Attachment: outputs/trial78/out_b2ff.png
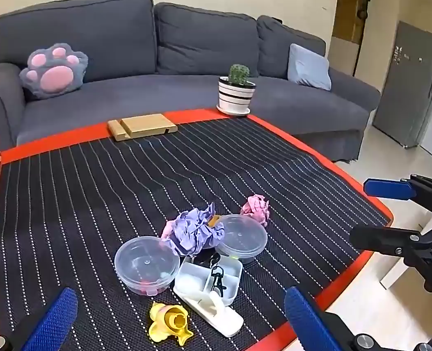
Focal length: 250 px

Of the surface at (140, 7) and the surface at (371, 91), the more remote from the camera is the surface at (371, 91).
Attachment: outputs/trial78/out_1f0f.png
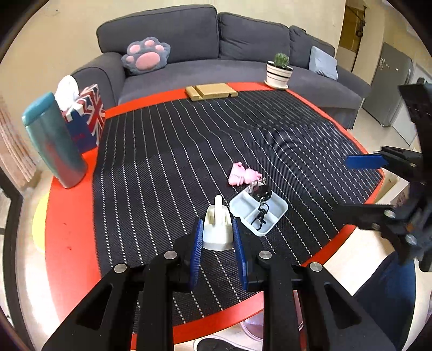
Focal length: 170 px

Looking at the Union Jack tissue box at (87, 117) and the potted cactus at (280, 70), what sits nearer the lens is the Union Jack tissue box.
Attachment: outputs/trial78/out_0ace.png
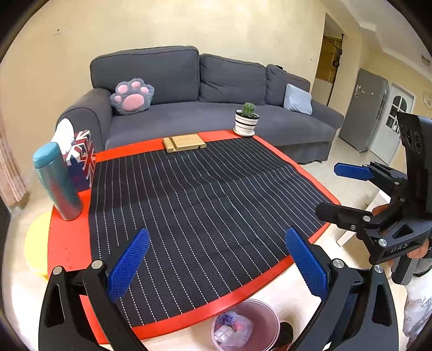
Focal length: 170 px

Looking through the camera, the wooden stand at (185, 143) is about 504 mm away.
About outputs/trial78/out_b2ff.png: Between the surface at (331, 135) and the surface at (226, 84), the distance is 1067 mm.
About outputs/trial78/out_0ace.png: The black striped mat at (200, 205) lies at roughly 336 mm from the camera.
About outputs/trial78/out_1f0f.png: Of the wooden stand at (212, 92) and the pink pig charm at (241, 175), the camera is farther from the wooden stand.
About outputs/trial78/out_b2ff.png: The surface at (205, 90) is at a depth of 968 mm.
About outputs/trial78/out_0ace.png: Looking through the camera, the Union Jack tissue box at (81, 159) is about 276 mm away.
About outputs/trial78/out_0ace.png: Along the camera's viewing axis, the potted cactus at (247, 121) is 589 mm out.
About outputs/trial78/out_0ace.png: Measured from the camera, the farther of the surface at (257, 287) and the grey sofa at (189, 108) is the grey sofa at (189, 108).
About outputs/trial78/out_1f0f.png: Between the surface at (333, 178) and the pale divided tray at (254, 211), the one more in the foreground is the pale divided tray at (254, 211).
